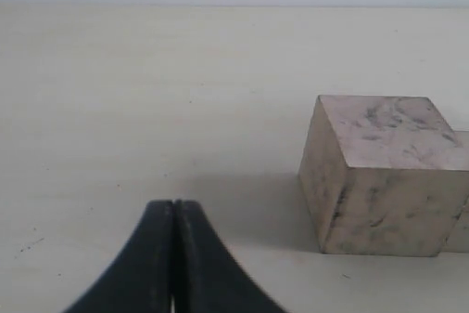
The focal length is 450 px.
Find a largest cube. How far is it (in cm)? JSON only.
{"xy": [384, 175], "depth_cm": 26.3}
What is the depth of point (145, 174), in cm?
37.7
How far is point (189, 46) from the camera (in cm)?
56.1
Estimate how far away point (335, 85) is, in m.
0.48
